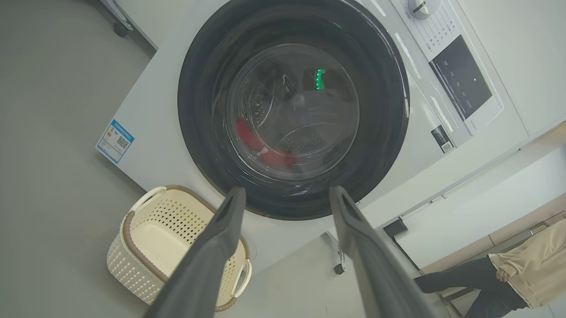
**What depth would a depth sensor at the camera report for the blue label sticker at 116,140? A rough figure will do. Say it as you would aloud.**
four hundred seventy-eight millimetres

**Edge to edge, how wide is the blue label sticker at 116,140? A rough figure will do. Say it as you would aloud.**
fifty-eight millimetres

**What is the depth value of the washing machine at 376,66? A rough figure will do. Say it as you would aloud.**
three hundred sixty-two millimetres

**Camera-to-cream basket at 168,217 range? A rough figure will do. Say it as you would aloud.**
five hundred twenty-five millimetres

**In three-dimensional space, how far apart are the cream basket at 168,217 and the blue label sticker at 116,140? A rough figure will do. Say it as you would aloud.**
two hundred thirteen millimetres

